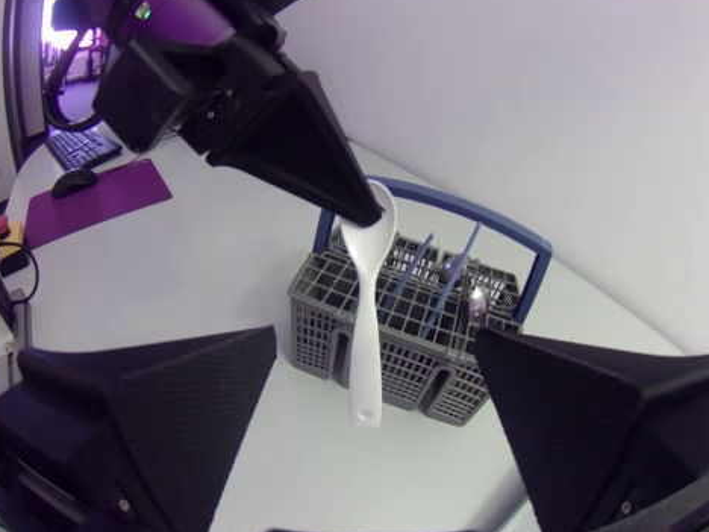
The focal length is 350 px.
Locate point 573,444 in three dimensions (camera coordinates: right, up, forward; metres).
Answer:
(0.042, -0.036, 0.051)

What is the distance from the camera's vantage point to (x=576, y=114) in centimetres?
50.5

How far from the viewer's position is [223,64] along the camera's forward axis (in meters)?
0.096

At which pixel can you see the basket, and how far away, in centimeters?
(424,355), 29.1 centimeters

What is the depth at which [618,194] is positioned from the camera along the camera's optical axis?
50.1 centimetres

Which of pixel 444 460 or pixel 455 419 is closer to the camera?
pixel 444 460

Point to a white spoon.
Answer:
(362, 325)

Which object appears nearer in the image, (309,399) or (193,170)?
(309,399)

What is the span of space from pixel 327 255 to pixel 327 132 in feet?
0.740

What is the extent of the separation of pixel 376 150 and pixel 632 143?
670 millimetres

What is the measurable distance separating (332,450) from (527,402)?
29.0cm

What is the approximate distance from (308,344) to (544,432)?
299 millimetres

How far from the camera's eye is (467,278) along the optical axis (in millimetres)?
340

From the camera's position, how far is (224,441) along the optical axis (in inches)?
2.88

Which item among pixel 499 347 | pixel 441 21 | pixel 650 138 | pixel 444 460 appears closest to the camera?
pixel 499 347

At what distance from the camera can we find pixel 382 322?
0.991 ft

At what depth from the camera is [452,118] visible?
72.0cm

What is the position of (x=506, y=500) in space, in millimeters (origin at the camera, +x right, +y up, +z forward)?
(150, -247, 270)

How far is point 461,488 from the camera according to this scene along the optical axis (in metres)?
0.283
